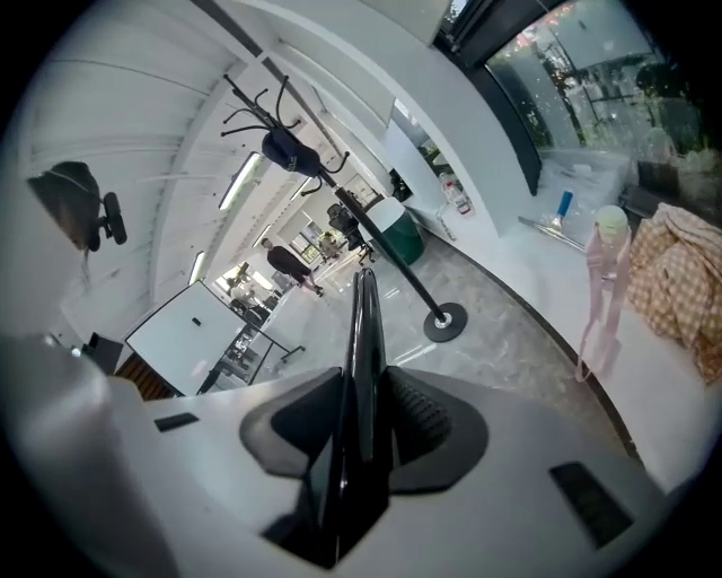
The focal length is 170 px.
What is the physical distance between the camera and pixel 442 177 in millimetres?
1130

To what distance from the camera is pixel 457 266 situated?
1.30m

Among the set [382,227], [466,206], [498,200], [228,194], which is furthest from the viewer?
[228,194]

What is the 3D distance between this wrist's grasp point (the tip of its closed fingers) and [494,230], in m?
0.77

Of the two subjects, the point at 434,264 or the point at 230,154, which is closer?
the point at 434,264

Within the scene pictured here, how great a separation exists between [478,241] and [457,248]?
1.823 ft

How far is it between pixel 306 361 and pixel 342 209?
261.7 centimetres

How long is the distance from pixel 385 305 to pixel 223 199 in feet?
10.46

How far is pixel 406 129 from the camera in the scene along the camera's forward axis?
117.8cm

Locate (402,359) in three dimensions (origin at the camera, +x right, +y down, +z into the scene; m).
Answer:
(0.255, 0.493, 1.050)

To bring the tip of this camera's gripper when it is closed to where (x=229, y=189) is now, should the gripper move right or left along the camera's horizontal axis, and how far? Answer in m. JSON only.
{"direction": "left", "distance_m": 2.241}

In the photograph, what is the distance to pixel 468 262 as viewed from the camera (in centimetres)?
124.1

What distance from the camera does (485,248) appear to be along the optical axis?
31.07 inches

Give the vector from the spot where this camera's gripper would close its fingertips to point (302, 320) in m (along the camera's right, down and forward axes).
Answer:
(-1.091, 0.596, 2.866)

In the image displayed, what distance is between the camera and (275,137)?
0.52m

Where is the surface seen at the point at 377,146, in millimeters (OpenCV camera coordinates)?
(119, -1167, 1208)

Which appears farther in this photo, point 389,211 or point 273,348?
point 273,348

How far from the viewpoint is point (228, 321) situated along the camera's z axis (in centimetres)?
185.1

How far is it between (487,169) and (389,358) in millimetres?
1177

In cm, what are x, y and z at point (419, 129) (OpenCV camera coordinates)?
(49.4, -137.5, 116.1)

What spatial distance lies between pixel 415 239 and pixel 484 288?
3.386 feet

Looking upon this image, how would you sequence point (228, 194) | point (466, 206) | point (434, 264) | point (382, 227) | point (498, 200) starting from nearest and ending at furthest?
point (498, 200) → point (466, 206) → point (434, 264) → point (382, 227) → point (228, 194)

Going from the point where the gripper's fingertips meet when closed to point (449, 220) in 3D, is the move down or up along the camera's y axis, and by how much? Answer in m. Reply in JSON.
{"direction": "up", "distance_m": 0.485}

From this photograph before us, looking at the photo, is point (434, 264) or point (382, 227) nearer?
point (434, 264)

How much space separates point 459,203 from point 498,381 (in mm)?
899

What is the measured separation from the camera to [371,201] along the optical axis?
10.385ft

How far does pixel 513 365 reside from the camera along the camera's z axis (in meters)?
0.56
